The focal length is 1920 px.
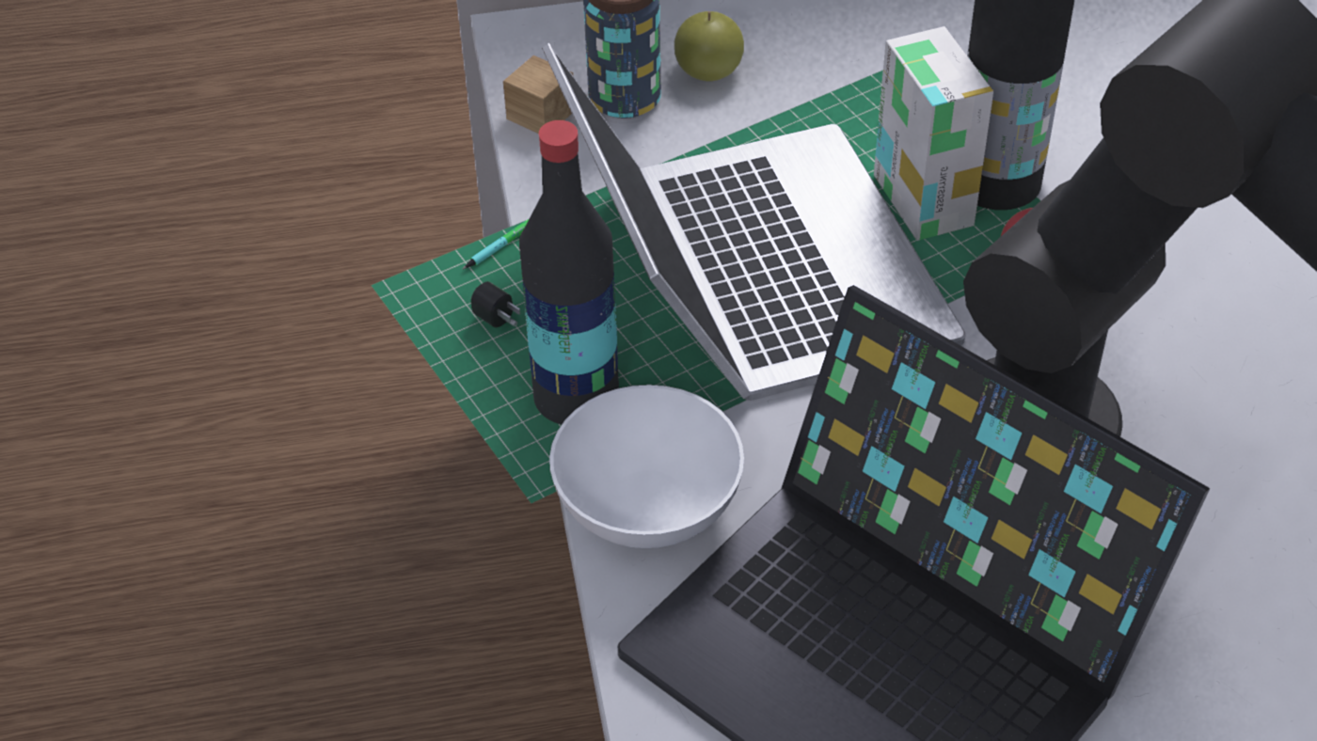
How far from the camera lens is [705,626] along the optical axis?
1509mm

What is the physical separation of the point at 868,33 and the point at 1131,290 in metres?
0.646

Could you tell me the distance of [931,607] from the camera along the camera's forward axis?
151.7 cm

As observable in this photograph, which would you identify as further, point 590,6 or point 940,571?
point 590,6

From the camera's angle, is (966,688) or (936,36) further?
(936,36)

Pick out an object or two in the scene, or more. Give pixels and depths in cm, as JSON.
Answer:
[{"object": "bowl", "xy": [646, 465], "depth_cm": 163.1}, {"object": "box", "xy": [931, 132], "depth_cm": 172.0}]

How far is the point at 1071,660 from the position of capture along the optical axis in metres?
1.471

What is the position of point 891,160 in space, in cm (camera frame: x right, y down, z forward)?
(22.2, -20.1, 182.7)

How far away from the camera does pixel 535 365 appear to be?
1.634 meters

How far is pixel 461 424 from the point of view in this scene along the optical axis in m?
2.617

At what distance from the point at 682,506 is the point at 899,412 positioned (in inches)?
8.25

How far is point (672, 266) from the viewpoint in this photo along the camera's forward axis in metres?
1.649

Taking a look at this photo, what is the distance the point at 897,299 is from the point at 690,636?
1.366 ft

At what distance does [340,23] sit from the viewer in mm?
3227

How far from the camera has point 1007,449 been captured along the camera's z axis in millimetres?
1456

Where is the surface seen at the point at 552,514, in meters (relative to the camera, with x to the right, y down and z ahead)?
(-0.139, 0.189, 2.509)

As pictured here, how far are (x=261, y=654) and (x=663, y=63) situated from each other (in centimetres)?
91.1

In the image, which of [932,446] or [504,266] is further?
[504,266]
